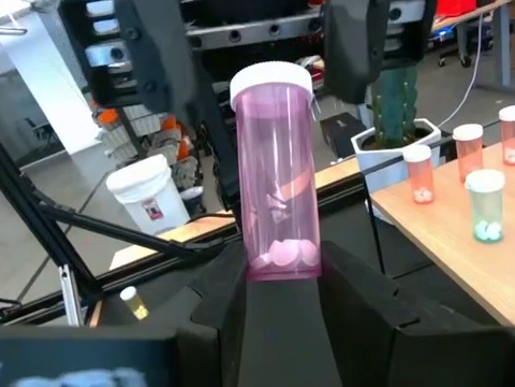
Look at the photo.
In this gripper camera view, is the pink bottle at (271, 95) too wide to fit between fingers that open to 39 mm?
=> No
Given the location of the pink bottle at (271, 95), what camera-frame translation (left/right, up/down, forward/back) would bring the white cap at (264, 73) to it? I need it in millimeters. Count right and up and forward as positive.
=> [+2, -7, -1]
